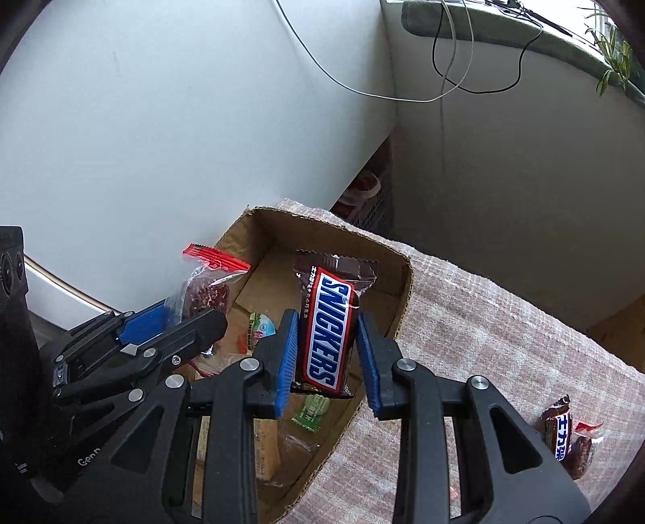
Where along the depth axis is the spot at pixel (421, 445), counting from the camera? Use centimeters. around 4.4 cm
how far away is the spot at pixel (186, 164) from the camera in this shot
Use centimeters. around 20.1 cm
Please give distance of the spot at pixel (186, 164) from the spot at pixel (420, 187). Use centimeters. around 60.1 cm
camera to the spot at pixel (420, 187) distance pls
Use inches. around 25.1 in
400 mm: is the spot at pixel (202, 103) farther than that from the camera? no
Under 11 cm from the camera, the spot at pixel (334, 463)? no
